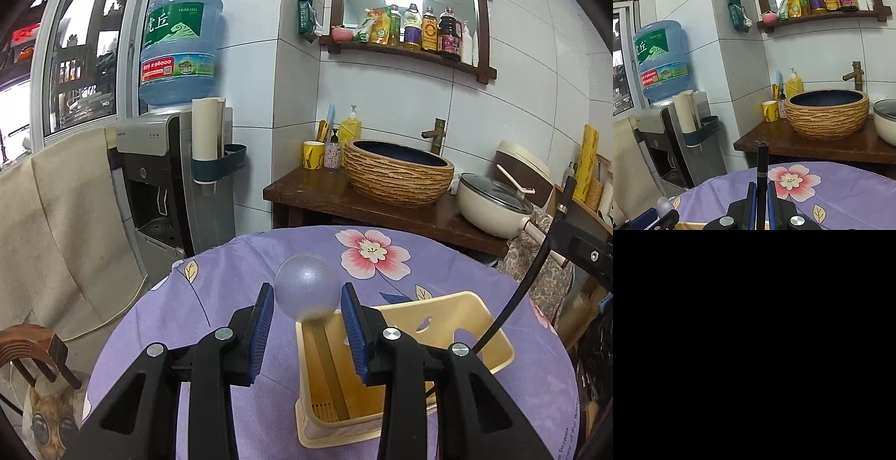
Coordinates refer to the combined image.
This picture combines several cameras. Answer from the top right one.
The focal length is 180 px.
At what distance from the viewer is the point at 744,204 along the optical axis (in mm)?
90

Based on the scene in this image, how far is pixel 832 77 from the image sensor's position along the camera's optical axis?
93.0cm

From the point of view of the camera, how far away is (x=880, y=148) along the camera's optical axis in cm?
50.6

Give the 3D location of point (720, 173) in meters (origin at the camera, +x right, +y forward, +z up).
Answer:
(-0.199, 0.985, -0.333)

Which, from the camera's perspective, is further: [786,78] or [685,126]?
[786,78]

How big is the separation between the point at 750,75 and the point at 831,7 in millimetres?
577

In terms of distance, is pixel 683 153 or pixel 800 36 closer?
pixel 683 153

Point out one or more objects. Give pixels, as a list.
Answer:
- black chopstick [762,175]

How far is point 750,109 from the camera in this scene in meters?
0.96

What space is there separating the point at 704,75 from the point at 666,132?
0.34 metres

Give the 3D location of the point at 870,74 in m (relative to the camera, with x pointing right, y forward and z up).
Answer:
(0.619, 0.807, 0.244)

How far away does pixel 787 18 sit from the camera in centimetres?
86.1

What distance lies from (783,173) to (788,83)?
0.63 meters

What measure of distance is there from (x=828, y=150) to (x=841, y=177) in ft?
0.55

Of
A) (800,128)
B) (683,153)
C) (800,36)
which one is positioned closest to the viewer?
(800,128)

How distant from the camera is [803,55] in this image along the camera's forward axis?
979mm

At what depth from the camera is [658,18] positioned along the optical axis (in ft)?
3.04

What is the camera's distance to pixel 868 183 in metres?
0.36
